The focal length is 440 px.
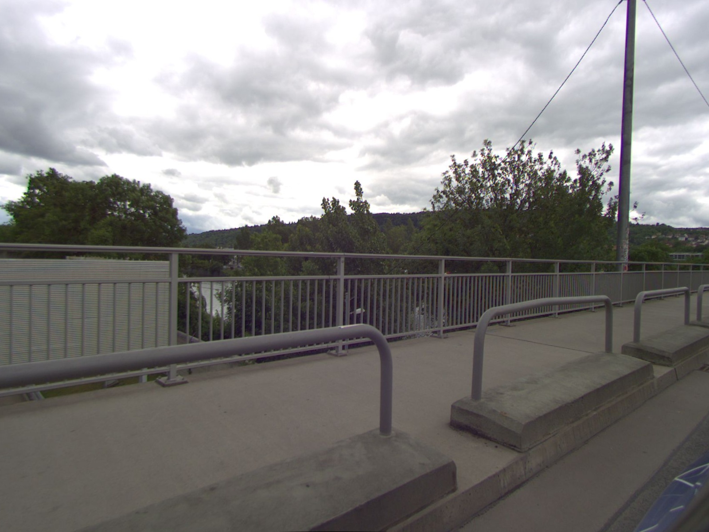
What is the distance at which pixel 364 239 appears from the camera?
2309 centimetres

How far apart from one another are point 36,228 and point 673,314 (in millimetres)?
55586

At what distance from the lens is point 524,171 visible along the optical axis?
17.1 meters

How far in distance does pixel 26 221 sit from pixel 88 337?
166 feet

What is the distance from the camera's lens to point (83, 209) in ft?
140

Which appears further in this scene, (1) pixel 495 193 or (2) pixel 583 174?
(1) pixel 495 193

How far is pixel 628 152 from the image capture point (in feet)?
49.3

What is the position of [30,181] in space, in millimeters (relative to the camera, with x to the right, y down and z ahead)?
(-43146, -10884, 56681)

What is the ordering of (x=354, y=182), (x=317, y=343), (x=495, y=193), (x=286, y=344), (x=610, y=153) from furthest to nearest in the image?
(x=286, y=344), (x=317, y=343), (x=354, y=182), (x=610, y=153), (x=495, y=193)

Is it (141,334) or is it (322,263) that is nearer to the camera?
(141,334)

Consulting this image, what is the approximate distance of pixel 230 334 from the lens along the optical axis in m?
34.8

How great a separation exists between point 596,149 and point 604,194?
1746 mm

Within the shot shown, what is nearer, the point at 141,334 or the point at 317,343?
the point at 141,334

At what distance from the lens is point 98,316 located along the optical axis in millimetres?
17456

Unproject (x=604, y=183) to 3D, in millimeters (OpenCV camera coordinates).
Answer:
(9781, -3114, 17635)

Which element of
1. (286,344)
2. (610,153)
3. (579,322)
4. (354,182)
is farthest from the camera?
(286,344)

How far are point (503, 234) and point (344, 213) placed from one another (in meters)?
12.2

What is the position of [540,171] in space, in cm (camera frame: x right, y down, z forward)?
(730, -359, 1763)

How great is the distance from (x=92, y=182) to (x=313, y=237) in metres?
34.5

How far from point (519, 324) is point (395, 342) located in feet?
45.6

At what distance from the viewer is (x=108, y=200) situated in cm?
3995

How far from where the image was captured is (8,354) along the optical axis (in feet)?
50.8

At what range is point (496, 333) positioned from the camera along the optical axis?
770cm
